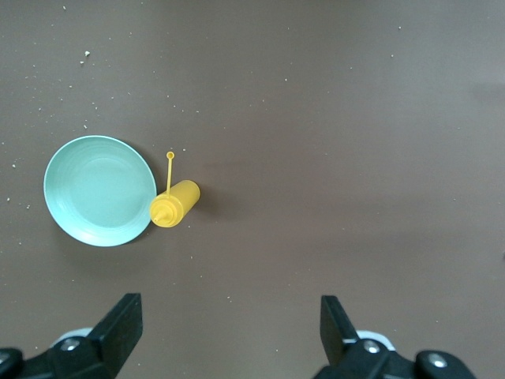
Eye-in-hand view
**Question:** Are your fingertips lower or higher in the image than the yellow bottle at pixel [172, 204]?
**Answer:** lower

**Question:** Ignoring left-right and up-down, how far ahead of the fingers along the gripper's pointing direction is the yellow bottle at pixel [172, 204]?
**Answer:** 248 mm

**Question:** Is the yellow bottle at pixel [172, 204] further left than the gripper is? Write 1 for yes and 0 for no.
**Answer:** 1

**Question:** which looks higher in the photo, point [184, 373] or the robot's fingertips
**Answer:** the robot's fingertips

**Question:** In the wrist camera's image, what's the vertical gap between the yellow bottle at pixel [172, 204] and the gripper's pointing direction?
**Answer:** up 13 mm

